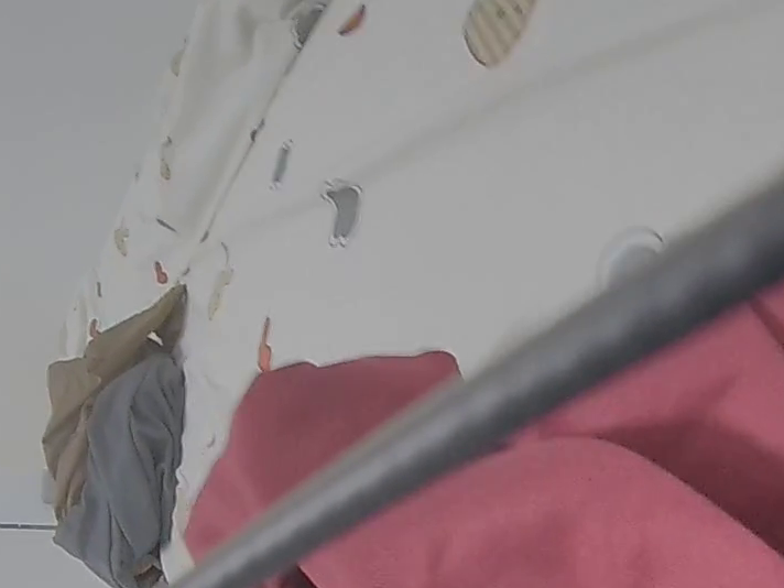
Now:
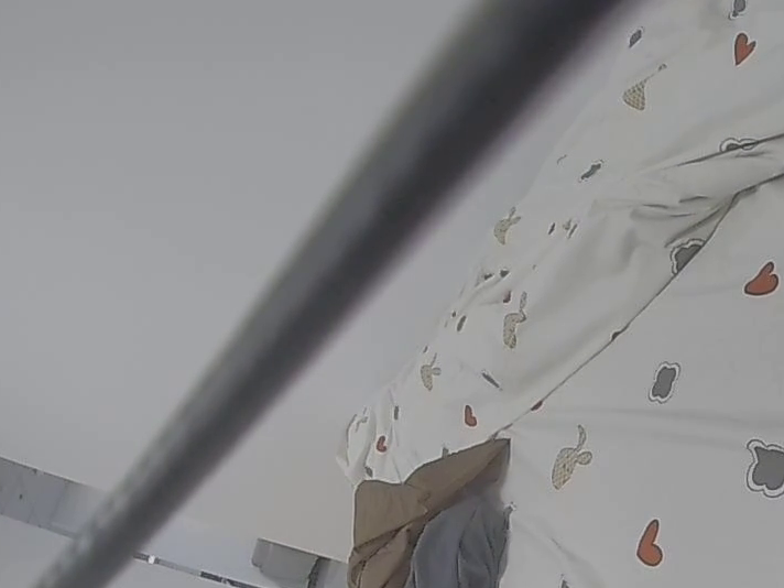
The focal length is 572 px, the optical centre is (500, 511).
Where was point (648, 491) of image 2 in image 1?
[263, 288]
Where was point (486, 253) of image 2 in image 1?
[165, 93]
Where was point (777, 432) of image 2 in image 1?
[356, 169]
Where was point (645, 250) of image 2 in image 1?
[265, 28]
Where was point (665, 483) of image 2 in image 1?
[275, 272]
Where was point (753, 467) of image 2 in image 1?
[335, 217]
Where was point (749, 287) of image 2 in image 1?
[343, 29]
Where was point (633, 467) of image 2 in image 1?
[256, 267]
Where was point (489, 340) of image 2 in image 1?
[154, 179]
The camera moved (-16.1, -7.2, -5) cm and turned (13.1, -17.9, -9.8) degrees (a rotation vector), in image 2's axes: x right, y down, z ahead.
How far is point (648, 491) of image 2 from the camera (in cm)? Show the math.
Match in image 1: (263, 288)
Lens distortion: too large to triangulate
Depth by eye ~ 53.0 cm
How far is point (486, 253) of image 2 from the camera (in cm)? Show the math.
Match in image 1: (165, 93)
Lens distortion: too large to triangulate
Depth by eye ~ 113.8 cm
